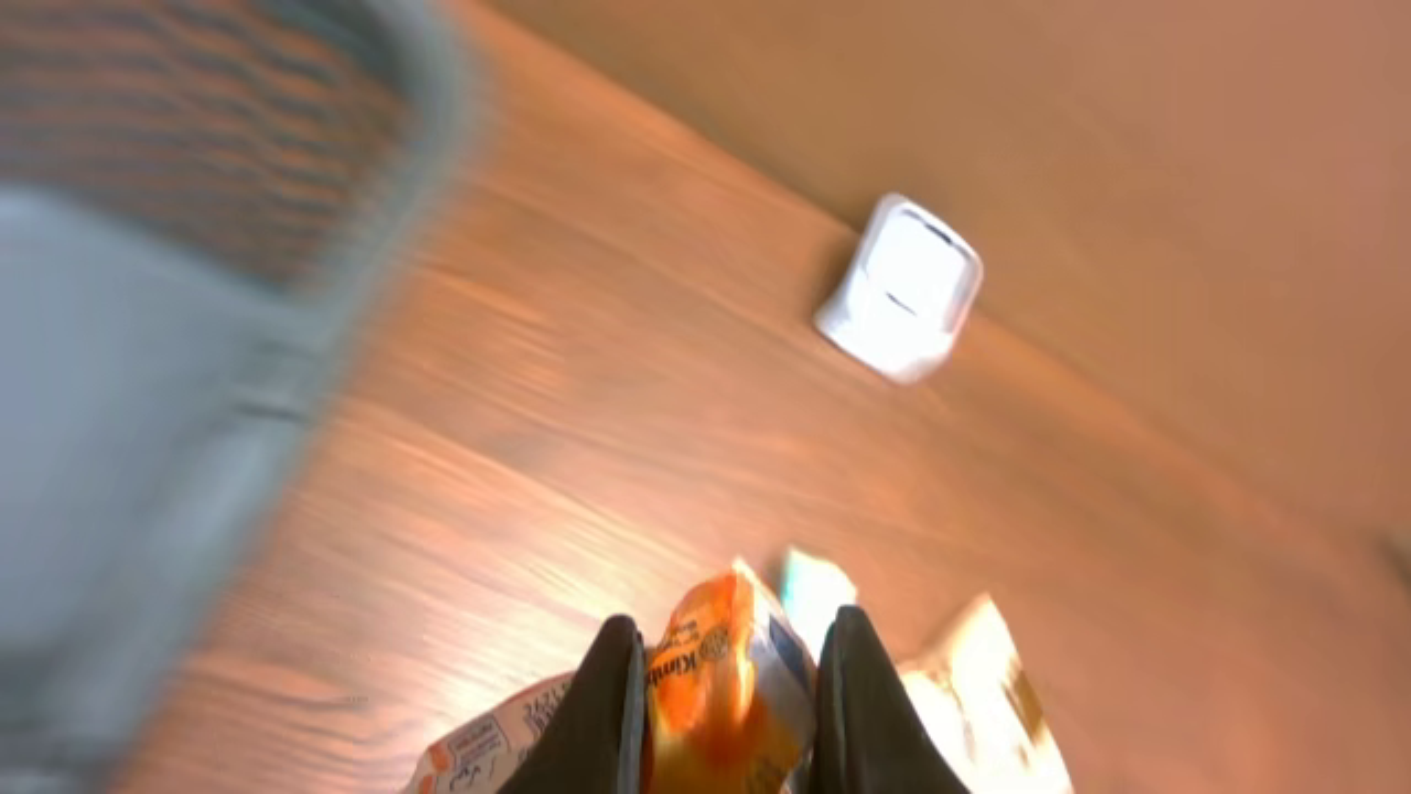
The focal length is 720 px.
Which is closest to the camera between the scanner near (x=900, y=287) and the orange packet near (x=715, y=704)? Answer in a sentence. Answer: The scanner near (x=900, y=287) and the orange packet near (x=715, y=704) differ in depth, and the closer of them is the orange packet.
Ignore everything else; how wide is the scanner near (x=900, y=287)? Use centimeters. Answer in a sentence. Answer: From the image, the width of the scanner near (x=900, y=287) is estimated at 11.5 cm.
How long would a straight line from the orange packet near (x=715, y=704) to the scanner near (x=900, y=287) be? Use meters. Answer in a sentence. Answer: The actual distance between the orange packet near (x=715, y=704) and the scanner near (x=900, y=287) is close to 0.593 m.
